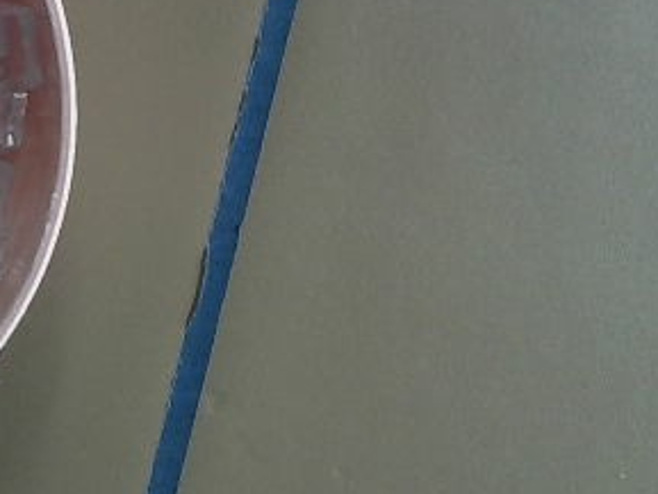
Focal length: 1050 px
**Question:** Is point column 299, row 274 out past 20 centimetres from the camera? (yes/no)
**Answer:** Yes

**Question:** Is point column 558, row 301 out past 17 centimetres from the camera? (yes/no)
**Answer:** Yes

**Question:** Is point column 620, row 244 out past 26 centimetres from the camera? (yes/no)
**Answer:** Yes

**Question:** Is point column 338, row 287 out past 80 centimetres from the camera? (yes/no)
**Answer:** No

**Question:** Is point column 344, row 155 out past 46 centimetres from the camera? (yes/no)
**Answer:** No

**Question:** Is point column 237, row 114 out past 20 centimetres from the camera? (yes/no)
**Answer:** Yes

**Question:** What is the Euclidean distance between point column 620, row 244 and point column 299, row 274? Tell me briefly.
**Answer:** Around 10.9 centimetres, point to point.

